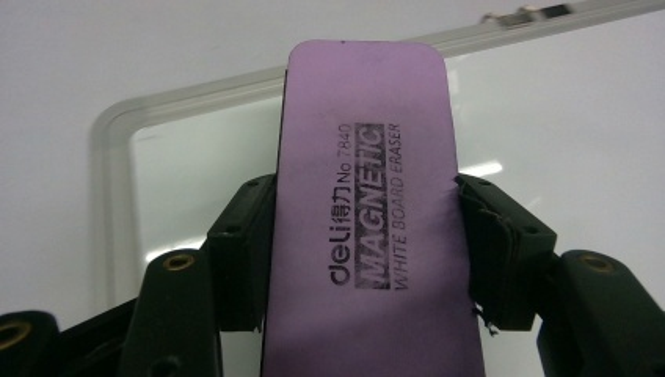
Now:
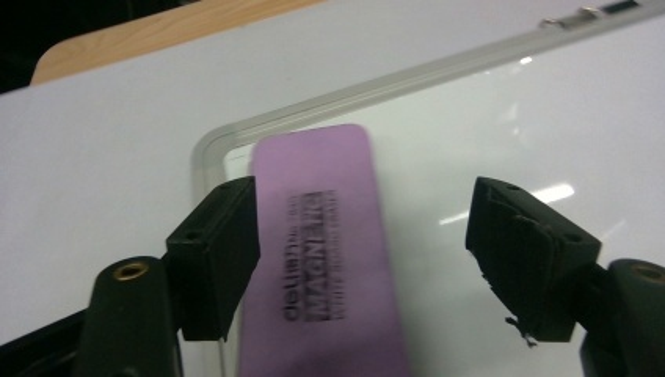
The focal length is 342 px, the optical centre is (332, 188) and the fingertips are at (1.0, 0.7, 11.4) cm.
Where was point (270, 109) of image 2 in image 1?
[191, 82]
